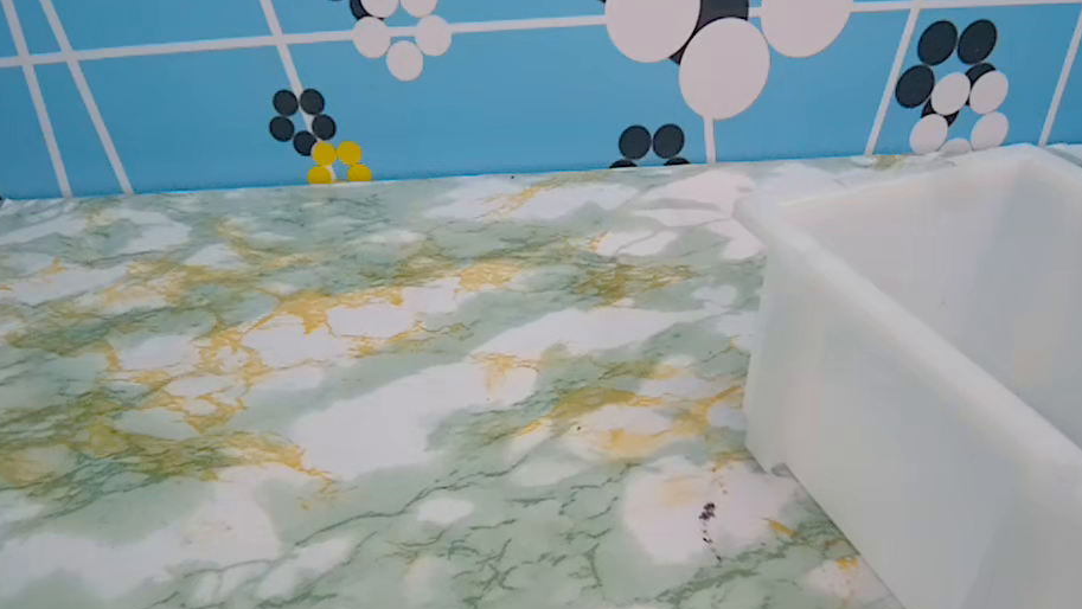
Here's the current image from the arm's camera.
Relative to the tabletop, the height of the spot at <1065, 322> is 3.8 cm.
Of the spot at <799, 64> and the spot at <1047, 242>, the spot at <1047, 242> is higher.
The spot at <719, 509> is 0.0 cm above the tabletop.
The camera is 19.4 cm above the tabletop.
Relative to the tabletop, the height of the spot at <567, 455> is 0.0 cm.
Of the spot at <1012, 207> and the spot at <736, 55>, the spot at <1012, 207> is higher.
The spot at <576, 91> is 2.5 cm above the tabletop.
